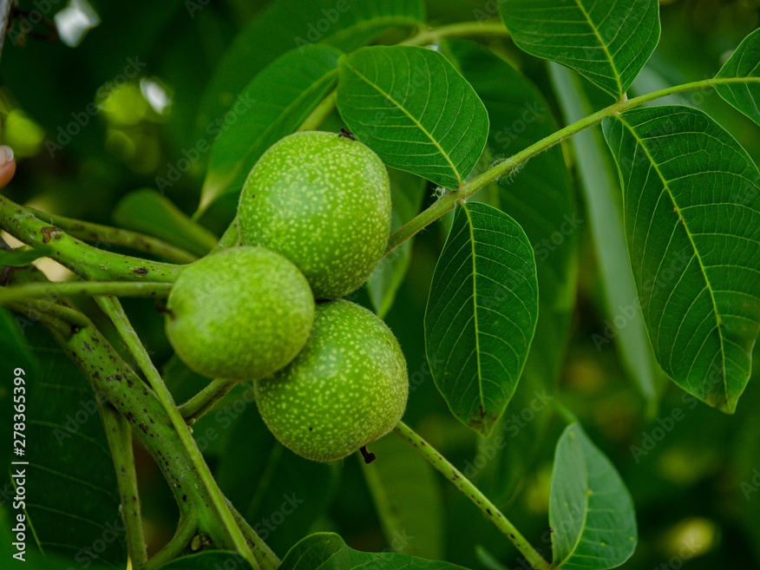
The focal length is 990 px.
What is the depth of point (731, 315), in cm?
30.8
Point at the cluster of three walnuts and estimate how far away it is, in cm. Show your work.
Pixel: (298, 298)
Endpoints: (298, 134), (306, 457)
Span in the image = sqrt((306 - 298)^2 + (457 - 134)^2) = 323 px
Real span: about 9.0 cm
Depth = focal length * real span / span in the image = 990 * 9.0 / 323 = 27.6 cm
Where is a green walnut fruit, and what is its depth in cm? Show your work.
Pixel: (319, 208)
Endpoints: (276, 144), (364, 279)
Span in the image = sqrt((364 - 276)^2 + (279 - 144)^2) = 161 px
Real span: about 4.6 cm
Depth = focal length * real span / span in the image = 990 * 4.6 / 161 = 28.3 cm
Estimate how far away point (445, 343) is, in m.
0.315
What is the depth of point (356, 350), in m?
0.279
